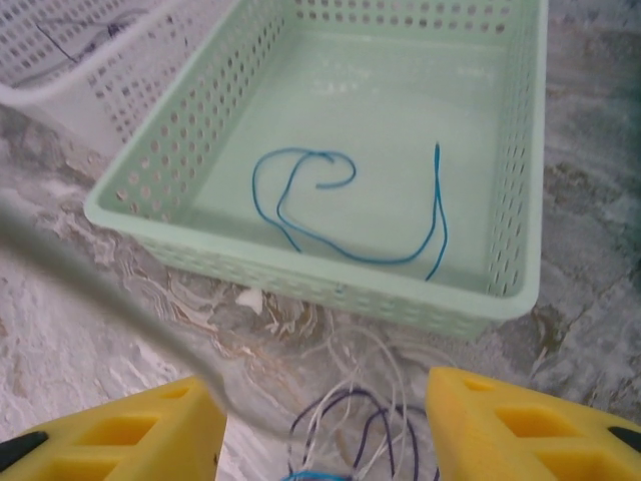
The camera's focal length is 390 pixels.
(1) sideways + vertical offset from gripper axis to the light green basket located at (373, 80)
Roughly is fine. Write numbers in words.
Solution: Right by five centimetres / up by five centimetres
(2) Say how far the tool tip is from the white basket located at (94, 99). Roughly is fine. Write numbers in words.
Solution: Thirty centimetres
